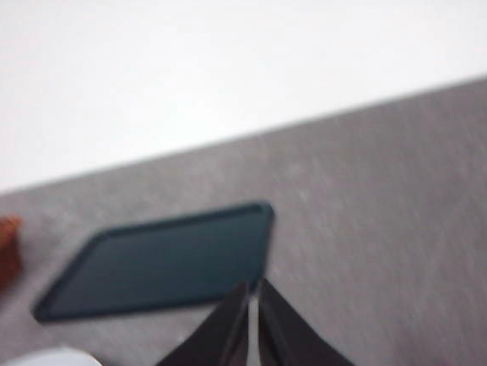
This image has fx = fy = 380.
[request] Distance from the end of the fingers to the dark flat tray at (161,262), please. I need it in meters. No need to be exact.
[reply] 0.33
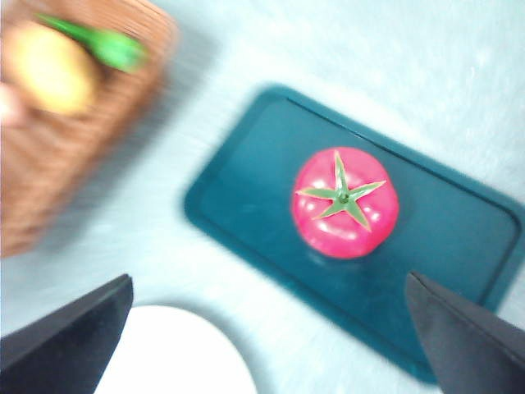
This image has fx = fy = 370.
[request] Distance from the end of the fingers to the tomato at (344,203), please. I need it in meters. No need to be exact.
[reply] 0.14
